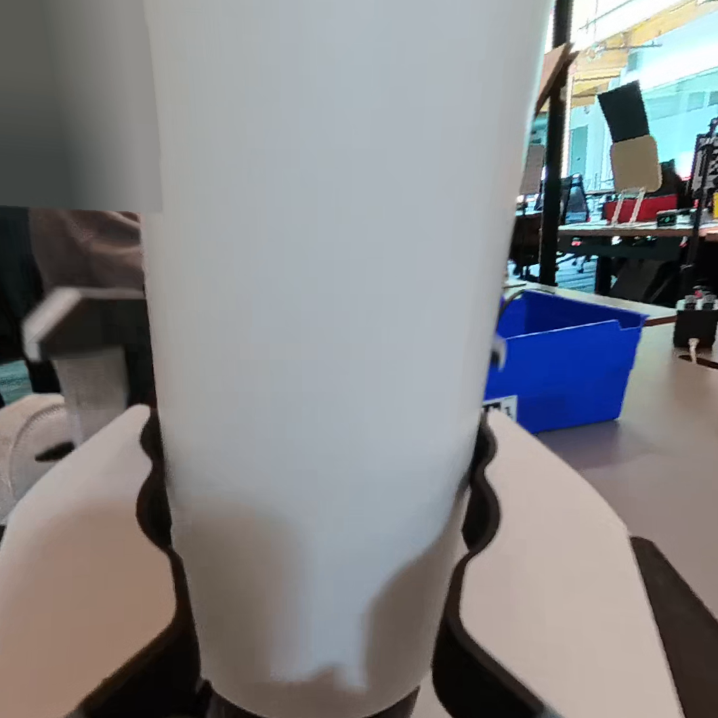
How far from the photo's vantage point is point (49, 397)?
34.4 centimetres

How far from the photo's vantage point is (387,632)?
0.112 meters

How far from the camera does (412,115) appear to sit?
0.273ft

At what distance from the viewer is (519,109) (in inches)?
3.69

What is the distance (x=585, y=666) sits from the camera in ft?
0.217

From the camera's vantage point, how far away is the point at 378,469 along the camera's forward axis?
99 mm

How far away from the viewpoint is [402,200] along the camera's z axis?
0.086 metres

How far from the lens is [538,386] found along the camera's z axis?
511 mm

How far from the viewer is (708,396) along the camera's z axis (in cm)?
59.4
